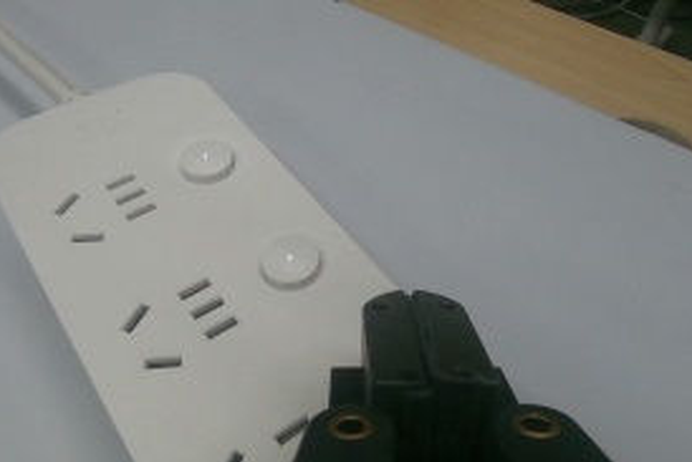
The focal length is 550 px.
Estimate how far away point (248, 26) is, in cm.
23.9
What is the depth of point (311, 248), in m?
0.131
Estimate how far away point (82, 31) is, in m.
0.231
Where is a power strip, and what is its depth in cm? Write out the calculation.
Location: (208, 281)
Edges: (73, 345), (325, 215)
Size in the image = √((325 - 73)² + (345 - 215)²) = 284 px
Physical size ≈ 6.5 cm
Depth = focal length × physical size / size in the image = 550 × 6.5 / 284 = 12.6 cm
